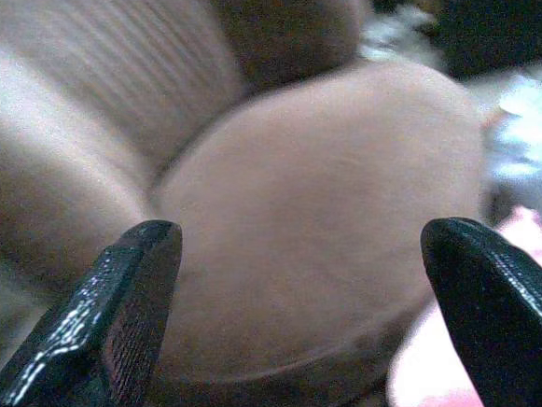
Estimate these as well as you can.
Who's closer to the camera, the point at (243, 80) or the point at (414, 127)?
The point at (414, 127)
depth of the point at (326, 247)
17.8 inches
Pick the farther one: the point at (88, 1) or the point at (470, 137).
The point at (88, 1)
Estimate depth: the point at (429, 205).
18.6 inches
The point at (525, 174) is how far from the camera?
20.5 inches
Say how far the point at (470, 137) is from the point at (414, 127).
3.2 inches
